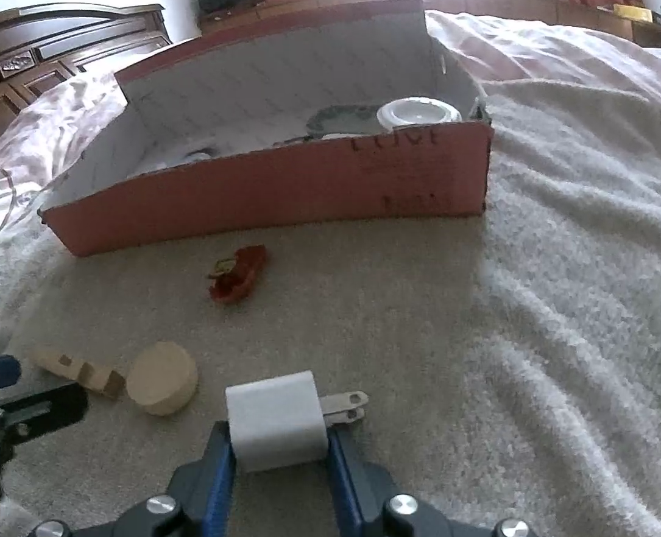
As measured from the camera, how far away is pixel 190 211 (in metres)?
0.192

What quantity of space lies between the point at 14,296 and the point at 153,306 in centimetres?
15.8

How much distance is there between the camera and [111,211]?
19.3 cm

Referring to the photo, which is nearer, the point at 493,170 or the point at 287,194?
the point at 287,194

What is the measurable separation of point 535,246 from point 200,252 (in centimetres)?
17.3

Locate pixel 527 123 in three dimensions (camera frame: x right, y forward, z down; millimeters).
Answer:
(153, 244, -117)

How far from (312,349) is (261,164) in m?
0.087

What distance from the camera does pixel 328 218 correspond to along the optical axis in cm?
19.1

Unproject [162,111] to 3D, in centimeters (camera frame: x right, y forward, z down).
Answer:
(-15.0, 30.9, -15.7)

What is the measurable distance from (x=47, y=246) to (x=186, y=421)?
0.232 m

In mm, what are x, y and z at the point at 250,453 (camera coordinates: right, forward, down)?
(-23, 98, 54)

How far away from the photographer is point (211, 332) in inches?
6.21

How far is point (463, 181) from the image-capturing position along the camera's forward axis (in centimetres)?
16.8

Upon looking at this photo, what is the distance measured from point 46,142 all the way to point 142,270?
1.846 ft

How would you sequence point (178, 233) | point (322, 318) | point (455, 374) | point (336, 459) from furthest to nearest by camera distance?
1. point (178, 233)
2. point (322, 318)
3. point (455, 374)
4. point (336, 459)

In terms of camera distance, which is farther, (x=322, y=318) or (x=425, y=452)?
(x=322, y=318)

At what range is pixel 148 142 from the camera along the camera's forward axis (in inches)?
12.89

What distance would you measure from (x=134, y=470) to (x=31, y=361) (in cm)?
12.0

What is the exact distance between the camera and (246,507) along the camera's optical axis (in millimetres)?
103

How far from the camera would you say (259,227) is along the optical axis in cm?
19.9

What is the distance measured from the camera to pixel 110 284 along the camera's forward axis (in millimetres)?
198

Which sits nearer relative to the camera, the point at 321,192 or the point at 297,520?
the point at 297,520

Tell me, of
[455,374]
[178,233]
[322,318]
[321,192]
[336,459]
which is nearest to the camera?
[336,459]
